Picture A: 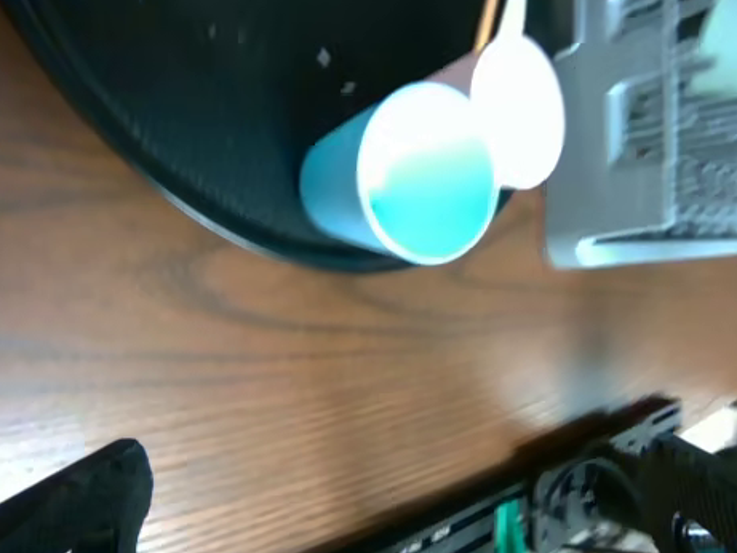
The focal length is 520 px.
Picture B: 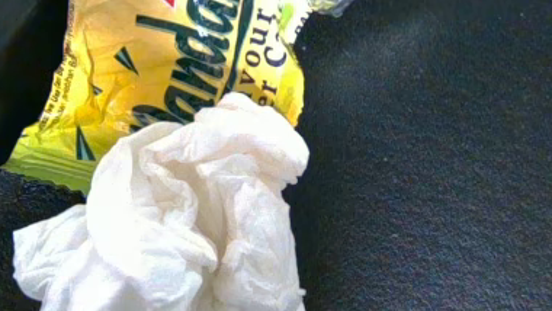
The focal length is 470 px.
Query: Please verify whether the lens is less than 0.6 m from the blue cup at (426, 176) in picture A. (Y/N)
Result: Y.
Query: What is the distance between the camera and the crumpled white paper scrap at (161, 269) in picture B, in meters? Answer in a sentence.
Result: The depth is 0.075 m.
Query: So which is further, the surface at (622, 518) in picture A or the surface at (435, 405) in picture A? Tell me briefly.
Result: Looks like the surface at (622, 518) in picture A.
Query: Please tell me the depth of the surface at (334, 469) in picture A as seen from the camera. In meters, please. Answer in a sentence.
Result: I'd estimate 0.307 m.
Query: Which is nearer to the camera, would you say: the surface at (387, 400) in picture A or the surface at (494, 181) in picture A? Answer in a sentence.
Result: It looks like the surface at (494, 181) in picture A is nearer.
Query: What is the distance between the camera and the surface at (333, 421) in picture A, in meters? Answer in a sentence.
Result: It's about 0.305 m away.
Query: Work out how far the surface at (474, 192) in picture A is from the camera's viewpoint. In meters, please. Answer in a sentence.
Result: That's 0.250 m.
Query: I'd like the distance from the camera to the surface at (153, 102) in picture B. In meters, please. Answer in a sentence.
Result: I'd estimate 0.086 m.
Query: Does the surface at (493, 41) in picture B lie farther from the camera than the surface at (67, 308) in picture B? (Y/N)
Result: Y.
